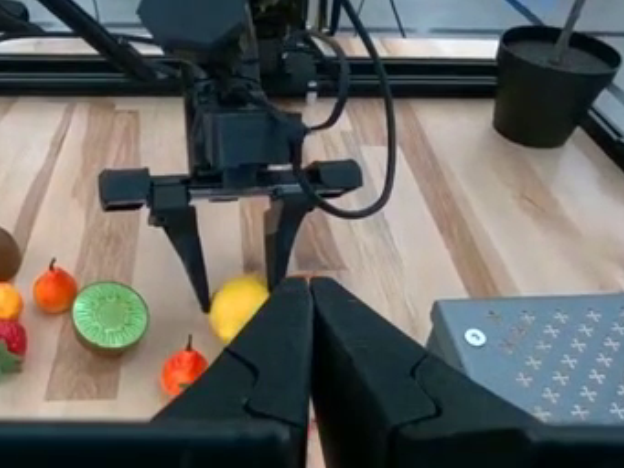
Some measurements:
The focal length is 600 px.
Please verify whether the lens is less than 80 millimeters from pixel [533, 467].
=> Yes.
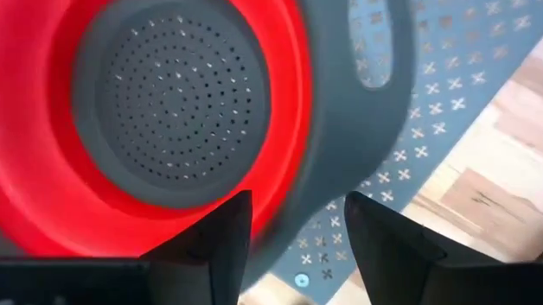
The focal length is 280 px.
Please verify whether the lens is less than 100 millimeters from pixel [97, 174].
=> No.
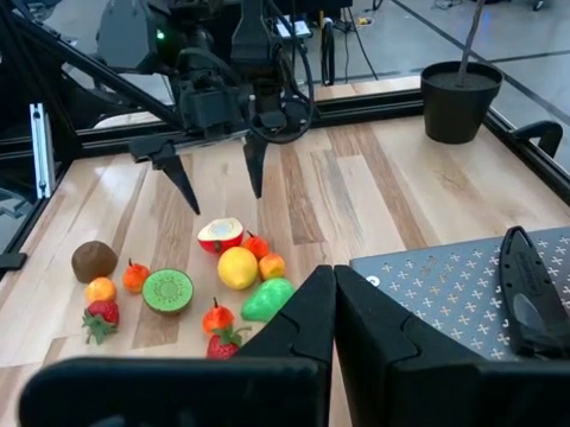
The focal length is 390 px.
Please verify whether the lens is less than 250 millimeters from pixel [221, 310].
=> No.
